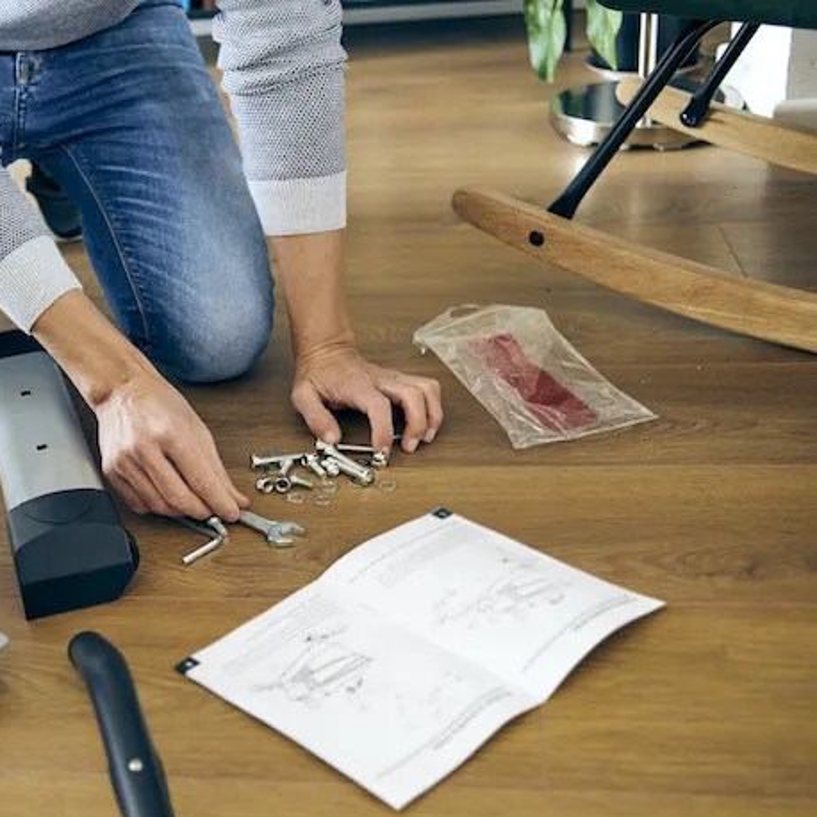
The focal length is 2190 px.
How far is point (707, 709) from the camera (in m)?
1.260
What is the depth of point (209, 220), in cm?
164.6
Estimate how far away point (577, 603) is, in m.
1.328
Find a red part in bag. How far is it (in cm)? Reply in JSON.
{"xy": [534, 384], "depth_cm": 159.4}
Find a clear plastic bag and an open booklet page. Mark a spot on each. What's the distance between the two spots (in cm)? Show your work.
Clear plastic bag: pixel (527, 375), depth ~ 160.7 cm
Open booklet page: pixel (412, 650), depth ~ 129.8 cm
Difference in the image plane ~ 20.4 cm
Depth difference = 160.7 - 129.8 = 30.9 cm
Distance = sqrt(difference in the image plane**2 + depth difference**2) = sqrt(20.4**2 + 30.9**2) = 37.0 cm
